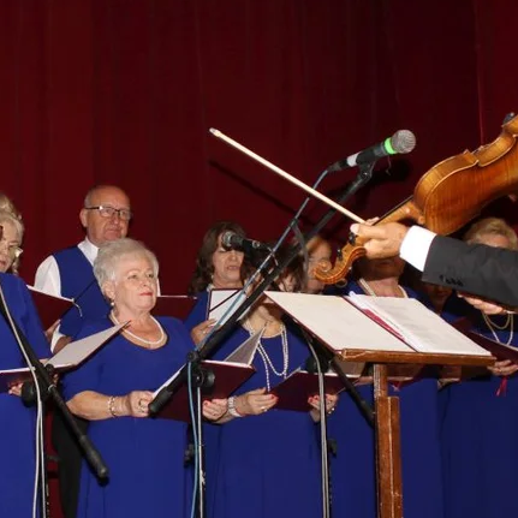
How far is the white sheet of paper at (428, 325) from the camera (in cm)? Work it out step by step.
Edges: (346, 299), (492, 357)
Actual size across the line of sight ≈ 39.7 cm
Size in the image = sqrt((492 - 346)^2 + (357 - 299)^2) = 157 px
Focal length ≈ 1060 px
Depth = focal length * actual size / size in the image = 1060 * 39.7 / 157 = 268.0 cm
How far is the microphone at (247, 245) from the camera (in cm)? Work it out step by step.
Edges: (218, 238), (270, 249)
Actual size across the line of sight ≈ 14.7 cm
Size in the image = sqrt((270 - 218)^2 + (249 - 238)^2) = 53 px
Depth = focal length * actual size / size in the image = 1060 * 14.7 / 53 = 294.0 cm
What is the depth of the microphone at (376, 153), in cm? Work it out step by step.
Edges: (329, 172), (412, 131)
Actual size across the line of sight ≈ 22.4 cm
Size in the image = sqrt((412 - 329)^2 + (172 - 131)^2) = 93 px
Depth = focal length * actual size / size in the image = 1060 * 22.4 / 93 = 255.3 cm
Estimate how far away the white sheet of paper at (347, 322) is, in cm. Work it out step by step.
Edges: (265, 292), (411, 350)
Actual size across the line of sight ≈ 36.7 cm
Size in the image = sqrt((411 - 265)^2 + (350 - 292)^2) = 157 px
Depth = focal length * actual size / size in the image = 1060 * 36.7 / 157 = 247.8 cm
